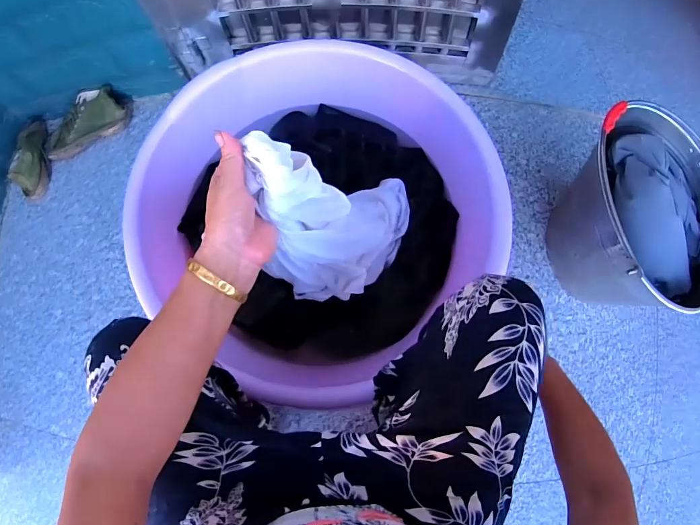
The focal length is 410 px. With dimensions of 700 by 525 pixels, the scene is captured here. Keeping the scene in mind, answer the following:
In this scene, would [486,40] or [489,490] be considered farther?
[486,40]

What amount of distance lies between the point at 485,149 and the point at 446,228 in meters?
0.160

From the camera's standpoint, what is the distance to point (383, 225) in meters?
0.622

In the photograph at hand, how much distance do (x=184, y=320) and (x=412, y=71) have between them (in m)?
0.521

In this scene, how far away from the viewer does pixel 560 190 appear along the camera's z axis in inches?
30.31

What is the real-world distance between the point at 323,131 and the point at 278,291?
0.991ft

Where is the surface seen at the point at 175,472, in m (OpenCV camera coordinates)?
(-0.152, 0.193, 0.316)

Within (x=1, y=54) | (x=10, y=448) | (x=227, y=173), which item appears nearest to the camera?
(x=227, y=173)

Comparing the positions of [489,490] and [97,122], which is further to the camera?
[97,122]

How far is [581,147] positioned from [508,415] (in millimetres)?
725

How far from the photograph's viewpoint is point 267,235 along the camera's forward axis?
0.346 metres

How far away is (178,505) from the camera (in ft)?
1.022

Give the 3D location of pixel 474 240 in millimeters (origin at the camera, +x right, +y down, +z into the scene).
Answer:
(189, -34, 607)

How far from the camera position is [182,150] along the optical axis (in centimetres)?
59.5

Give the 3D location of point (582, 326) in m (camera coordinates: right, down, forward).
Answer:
(0.470, 0.114, 0.719)

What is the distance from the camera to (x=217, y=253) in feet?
1.030

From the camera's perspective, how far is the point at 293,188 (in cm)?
33.5

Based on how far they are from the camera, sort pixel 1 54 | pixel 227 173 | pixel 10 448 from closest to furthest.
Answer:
1. pixel 227 173
2. pixel 1 54
3. pixel 10 448

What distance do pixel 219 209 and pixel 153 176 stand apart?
0.328 metres

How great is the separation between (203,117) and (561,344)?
0.757 m

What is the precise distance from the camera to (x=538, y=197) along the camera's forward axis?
0.778 m

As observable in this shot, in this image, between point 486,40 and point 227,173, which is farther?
point 486,40

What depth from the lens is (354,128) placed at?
0.731 metres
